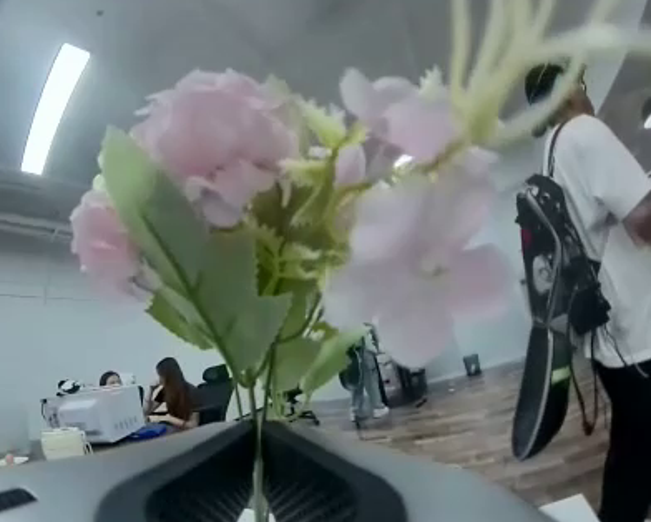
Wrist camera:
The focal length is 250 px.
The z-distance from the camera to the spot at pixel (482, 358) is 134.2 in.
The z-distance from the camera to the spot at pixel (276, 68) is 96.7 in.
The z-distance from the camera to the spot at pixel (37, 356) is 54.0 in.
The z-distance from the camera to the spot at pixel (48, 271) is 72.0 in.
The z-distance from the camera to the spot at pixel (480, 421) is 72.2 in.
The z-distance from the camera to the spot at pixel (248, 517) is 10.3 in.
